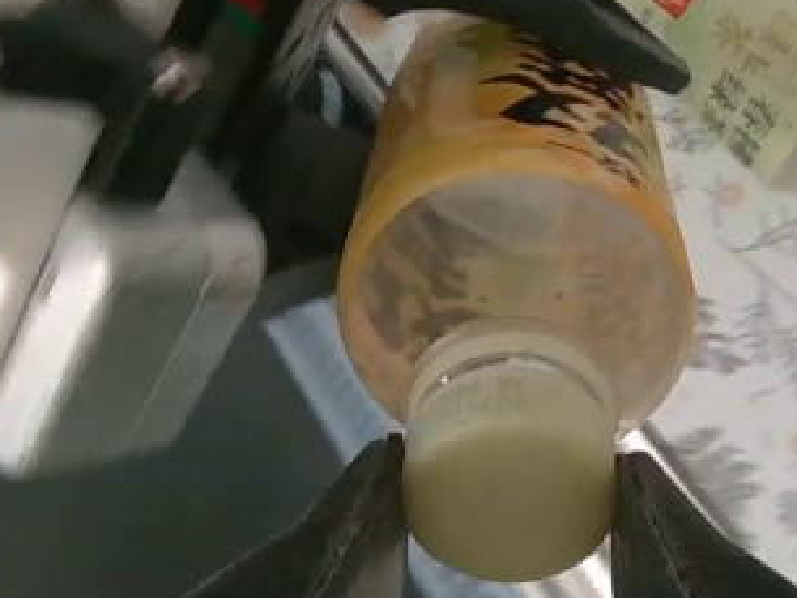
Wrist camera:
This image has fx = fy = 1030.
On a crowded shelf, which would be harder to squeeze into a gap, the white cap @ (510, 426) or the yellow-orange bottle @ (516, 285)?
Answer:
The yellow-orange bottle.
Scanning the photo from top to bottom, do you reach the yellow-orange bottle @ (516, 285) before the white cap @ (510, 426)?
Answer:
Yes.
Would someone be mistaken to describe the yellow-orange bottle @ (516, 285) as smaller than the white cap @ (510, 426)?
Answer:
Yes.
